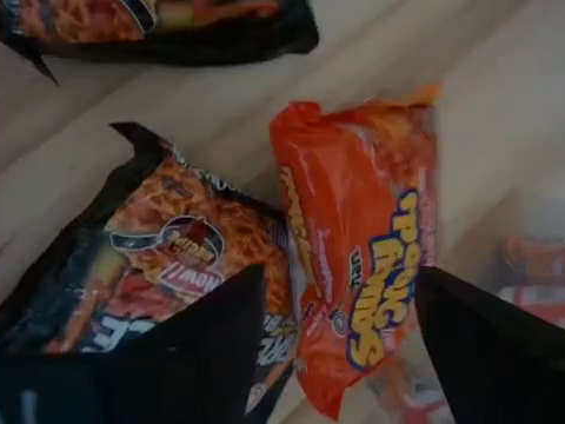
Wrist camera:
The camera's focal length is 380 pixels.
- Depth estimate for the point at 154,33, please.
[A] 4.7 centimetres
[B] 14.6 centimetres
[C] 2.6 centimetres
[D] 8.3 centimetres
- B
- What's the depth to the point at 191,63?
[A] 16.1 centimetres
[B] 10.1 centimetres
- A
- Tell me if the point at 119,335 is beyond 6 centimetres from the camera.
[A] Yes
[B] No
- A
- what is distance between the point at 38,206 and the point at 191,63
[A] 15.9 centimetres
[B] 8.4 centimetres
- B
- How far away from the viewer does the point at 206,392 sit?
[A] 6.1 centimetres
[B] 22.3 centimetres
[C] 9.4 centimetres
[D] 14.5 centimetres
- A
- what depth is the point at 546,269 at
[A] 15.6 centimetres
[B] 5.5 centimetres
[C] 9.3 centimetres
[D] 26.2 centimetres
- D
